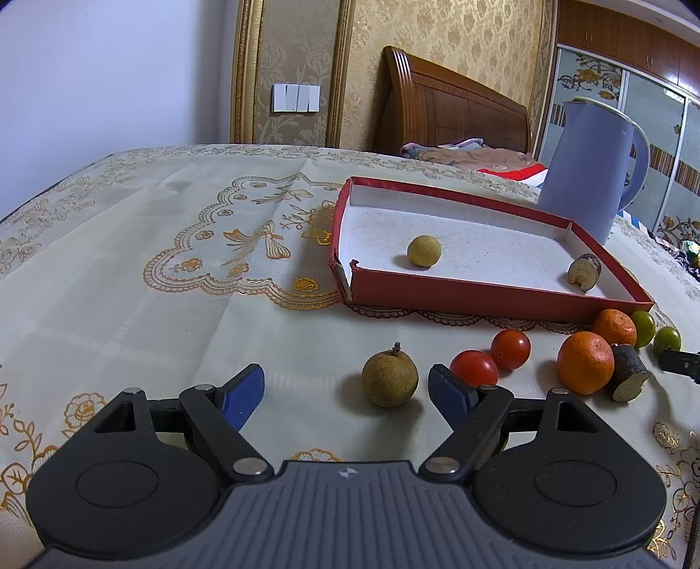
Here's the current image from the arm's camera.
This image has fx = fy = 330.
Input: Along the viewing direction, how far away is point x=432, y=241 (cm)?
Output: 26.6 cm from the camera.
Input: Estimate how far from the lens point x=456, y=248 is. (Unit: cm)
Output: That's 31.1 cm.
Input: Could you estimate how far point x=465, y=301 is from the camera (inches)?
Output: Close to 8.4 in.
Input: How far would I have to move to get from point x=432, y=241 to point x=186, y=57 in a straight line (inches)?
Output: Best guess: 34.8 in.
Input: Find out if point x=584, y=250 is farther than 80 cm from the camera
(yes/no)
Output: no
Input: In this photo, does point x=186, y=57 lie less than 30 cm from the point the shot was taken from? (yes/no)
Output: no
